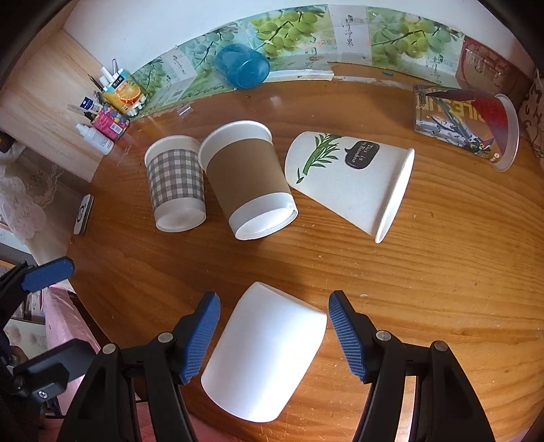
Would you say the spot at pixel (392, 129) or the spot at pixel (127, 191) is farther from the camera?
A. the spot at pixel (392, 129) B. the spot at pixel (127, 191)
B. the spot at pixel (127, 191)
Would you say the spot at pixel (346, 105) is behind the spot at pixel (408, 366), depth-wise, from the camera's view?
A. No B. Yes
B. Yes
What's the distance between the spot at pixel (200, 113) and the spot at pixel (414, 293)?
A. 15 inches B. 23 inches
A. 15 inches
Tell me the distance from the camera to the spot at pixel (397, 184).
A. 4 inches B. 2 inches
A. 4 inches
Quick one: depth of the spot at pixel (200, 113)?
A. 11 inches B. 7 inches C. 18 inches
A. 11 inches
How far are the spot at pixel (397, 184) and the spot at pixel (346, 105) from each other?
A. 7 inches B. 3 inches
A. 7 inches
